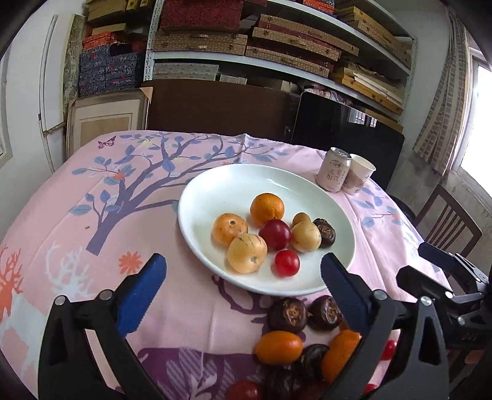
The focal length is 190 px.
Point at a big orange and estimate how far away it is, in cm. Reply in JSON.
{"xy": [267, 206], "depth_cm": 24.0}
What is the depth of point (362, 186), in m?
0.384
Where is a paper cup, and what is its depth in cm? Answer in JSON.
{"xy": [361, 170], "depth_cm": 35.9}
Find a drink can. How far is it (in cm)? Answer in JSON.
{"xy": [335, 166], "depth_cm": 36.4}
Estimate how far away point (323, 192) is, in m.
0.323
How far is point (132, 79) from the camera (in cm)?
85.2
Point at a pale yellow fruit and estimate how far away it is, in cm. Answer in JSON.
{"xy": [246, 252], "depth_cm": 18.2}
